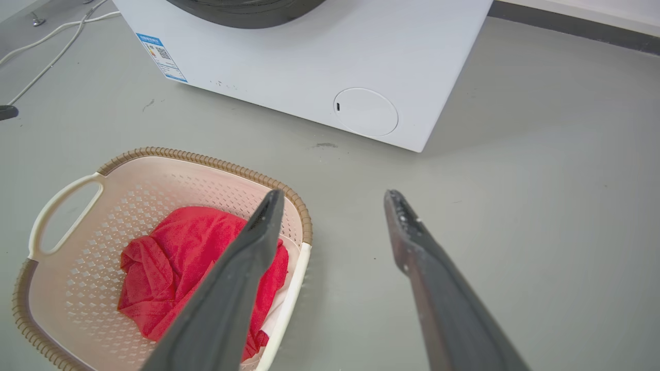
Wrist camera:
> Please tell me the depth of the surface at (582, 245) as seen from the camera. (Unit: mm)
Maybe 417 mm.
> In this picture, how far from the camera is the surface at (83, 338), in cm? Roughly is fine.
Roughly 28 cm.
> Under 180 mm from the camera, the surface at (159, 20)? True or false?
false
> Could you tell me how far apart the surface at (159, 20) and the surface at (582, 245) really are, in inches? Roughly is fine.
Roughly 32 in in a straight line.
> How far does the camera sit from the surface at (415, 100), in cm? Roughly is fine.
The depth is 38 cm.
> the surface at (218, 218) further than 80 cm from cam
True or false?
false
